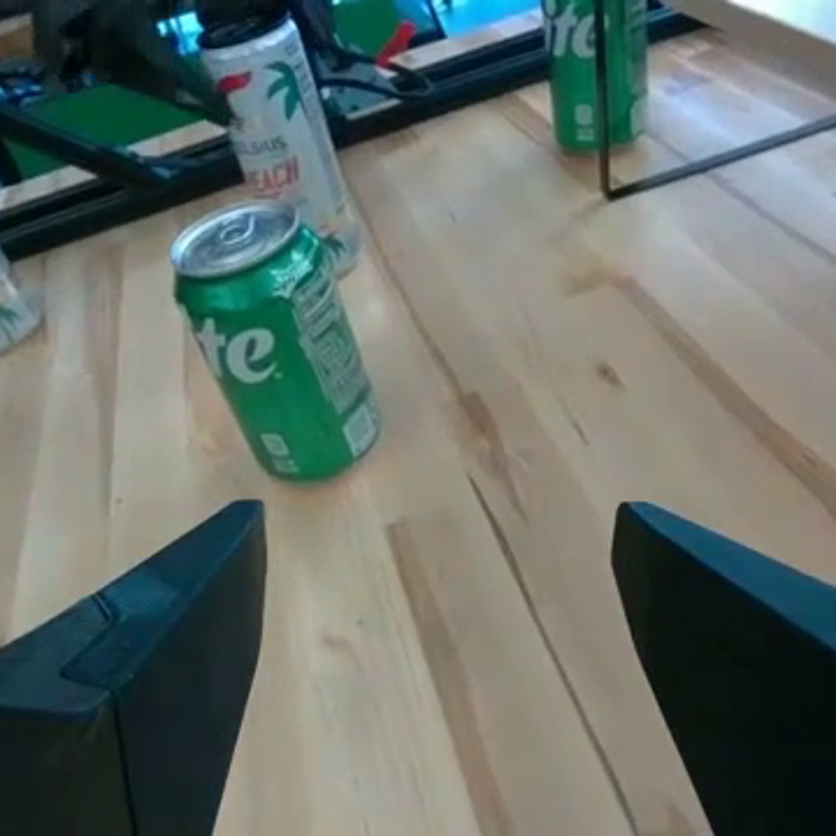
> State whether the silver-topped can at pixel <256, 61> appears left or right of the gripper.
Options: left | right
left
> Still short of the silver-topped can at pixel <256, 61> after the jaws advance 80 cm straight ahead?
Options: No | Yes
No
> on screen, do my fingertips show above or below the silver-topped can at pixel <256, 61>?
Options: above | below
below
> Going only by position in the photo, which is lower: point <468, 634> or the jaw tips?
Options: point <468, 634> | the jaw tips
point <468, 634>
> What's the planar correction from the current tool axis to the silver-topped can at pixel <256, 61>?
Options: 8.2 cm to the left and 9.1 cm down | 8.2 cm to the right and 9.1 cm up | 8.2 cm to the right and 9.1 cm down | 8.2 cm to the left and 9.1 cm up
8.2 cm to the left and 9.1 cm up
